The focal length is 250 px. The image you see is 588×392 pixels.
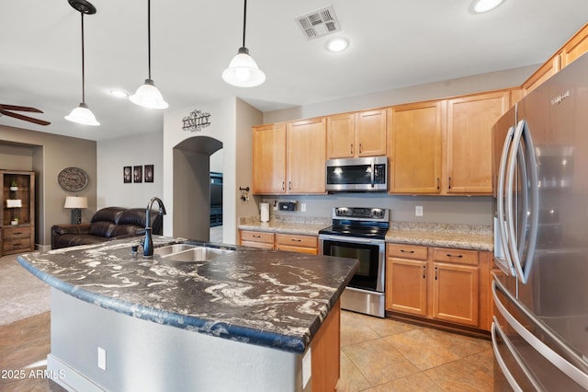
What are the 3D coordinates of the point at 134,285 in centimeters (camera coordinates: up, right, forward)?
(-43, -76, 118)

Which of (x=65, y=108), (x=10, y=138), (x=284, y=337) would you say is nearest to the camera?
(x=284, y=337)

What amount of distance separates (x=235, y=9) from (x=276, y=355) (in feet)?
7.49

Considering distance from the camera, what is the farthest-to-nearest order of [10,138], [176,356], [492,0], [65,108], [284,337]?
[10,138], [65,108], [492,0], [176,356], [284,337]

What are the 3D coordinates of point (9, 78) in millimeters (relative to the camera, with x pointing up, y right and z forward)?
(1459, -3541, 3068)

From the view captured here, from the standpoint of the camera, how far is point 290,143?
359 centimetres

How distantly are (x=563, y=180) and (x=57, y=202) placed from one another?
8237 millimetres

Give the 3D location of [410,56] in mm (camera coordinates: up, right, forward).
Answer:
(1421, 1187, 2516)

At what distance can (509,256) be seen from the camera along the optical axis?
1.24m

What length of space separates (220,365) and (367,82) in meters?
3.22

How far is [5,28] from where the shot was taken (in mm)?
2145

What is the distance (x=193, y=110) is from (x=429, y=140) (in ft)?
11.2

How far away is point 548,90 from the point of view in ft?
3.38

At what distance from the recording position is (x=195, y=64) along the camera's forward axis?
107 inches

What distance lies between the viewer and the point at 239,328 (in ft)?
2.64

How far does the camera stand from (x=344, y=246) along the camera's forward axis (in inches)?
114

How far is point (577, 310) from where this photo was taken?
0.84 metres

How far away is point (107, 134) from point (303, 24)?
5.92 meters

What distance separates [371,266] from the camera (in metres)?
2.75

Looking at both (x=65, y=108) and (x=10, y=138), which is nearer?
(x=65, y=108)

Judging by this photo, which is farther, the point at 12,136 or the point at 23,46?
the point at 12,136

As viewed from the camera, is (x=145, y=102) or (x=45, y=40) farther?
(x=45, y=40)

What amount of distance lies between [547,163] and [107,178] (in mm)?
7869
